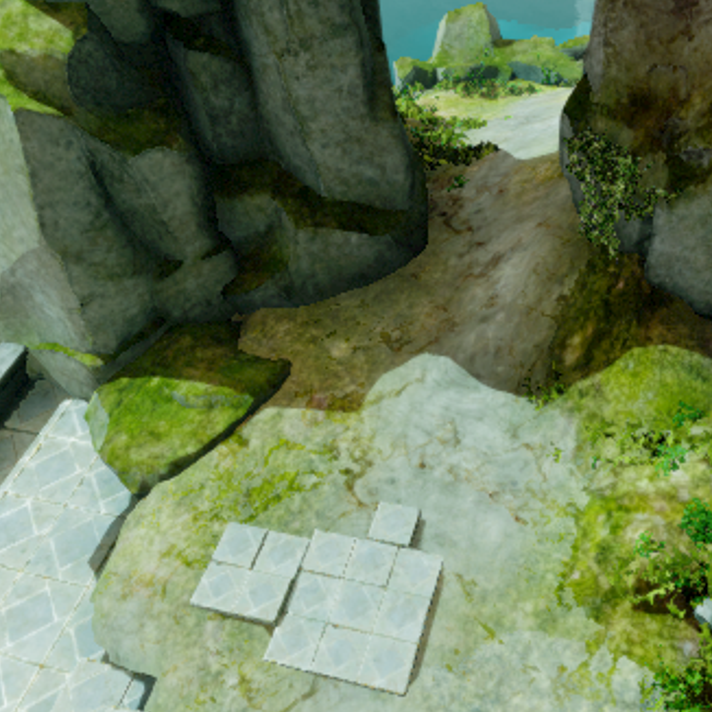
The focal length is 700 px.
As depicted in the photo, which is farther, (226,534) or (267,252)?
(267,252)

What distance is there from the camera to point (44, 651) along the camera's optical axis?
1275cm

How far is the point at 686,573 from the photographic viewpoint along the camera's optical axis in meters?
9.87

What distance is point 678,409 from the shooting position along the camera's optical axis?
1182cm

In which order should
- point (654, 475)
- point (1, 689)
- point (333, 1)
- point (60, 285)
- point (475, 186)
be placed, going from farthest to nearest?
point (475, 186) → point (60, 285) → point (333, 1) → point (1, 689) → point (654, 475)

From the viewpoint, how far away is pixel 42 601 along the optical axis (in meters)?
13.5

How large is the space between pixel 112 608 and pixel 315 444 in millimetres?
4658

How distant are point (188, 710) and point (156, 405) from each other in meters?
6.49

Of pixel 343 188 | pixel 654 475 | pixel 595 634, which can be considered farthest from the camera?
pixel 343 188

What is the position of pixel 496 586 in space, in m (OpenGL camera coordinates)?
(2.40, -3.89, -11.33)

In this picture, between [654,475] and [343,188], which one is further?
[343,188]

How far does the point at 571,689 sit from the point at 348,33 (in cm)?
1284

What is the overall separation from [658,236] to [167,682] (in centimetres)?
1112

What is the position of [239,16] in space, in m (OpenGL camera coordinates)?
(-2.30, 6.93, -15.24)

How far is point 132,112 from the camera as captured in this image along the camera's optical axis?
51.9ft

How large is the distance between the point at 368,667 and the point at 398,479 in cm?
359

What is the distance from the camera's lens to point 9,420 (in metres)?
16.8

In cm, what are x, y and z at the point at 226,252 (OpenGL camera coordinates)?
(-291, 235, -1683)

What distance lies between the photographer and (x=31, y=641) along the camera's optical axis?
12.9 m

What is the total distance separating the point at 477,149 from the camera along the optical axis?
64.4ft

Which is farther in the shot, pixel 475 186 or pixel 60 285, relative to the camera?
pixel 475 186

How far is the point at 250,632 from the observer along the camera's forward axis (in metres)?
11.6

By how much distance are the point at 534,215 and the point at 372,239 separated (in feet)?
12.2
